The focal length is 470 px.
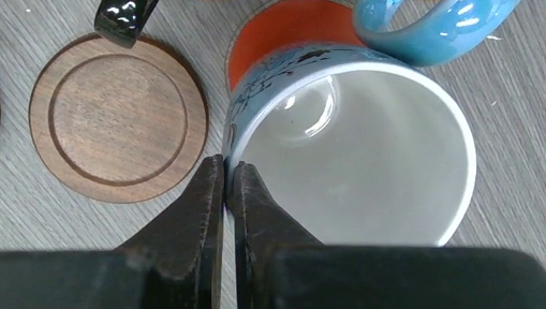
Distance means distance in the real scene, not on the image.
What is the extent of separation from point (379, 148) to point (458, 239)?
141 mm

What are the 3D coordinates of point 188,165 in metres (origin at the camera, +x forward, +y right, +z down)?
(0.243, -0.045, 0.006)

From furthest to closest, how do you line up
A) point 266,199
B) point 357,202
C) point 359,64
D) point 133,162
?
point 133,162 → point 357,202 → point 359,64 → point 266,199

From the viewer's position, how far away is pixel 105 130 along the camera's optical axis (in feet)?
0.755

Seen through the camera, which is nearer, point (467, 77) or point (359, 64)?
point (359, 64)

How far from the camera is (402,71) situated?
0.135 m

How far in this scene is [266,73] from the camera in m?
0.152

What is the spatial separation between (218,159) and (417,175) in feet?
0.253

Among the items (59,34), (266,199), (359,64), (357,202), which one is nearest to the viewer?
(266,199)

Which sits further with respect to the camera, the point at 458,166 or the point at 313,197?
the point at 313,197

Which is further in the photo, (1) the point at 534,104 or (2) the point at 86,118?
(1) the point at 534,104

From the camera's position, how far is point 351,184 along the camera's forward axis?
0.194 metres

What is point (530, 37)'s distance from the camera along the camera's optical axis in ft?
0.854

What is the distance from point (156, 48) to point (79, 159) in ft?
0.230

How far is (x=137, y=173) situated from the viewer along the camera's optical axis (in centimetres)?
24.1

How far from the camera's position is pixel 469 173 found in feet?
0.493

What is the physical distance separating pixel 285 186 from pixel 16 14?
0.496 ft

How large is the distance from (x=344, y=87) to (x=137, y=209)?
0.131m

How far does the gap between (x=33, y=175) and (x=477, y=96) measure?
0.247 metres

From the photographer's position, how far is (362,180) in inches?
7.56

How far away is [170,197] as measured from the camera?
256 mm

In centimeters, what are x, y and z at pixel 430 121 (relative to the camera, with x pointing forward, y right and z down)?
(16.2, 5.3, -1.1)

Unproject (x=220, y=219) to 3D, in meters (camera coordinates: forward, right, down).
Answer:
(0.093, -0.011, 0.013)
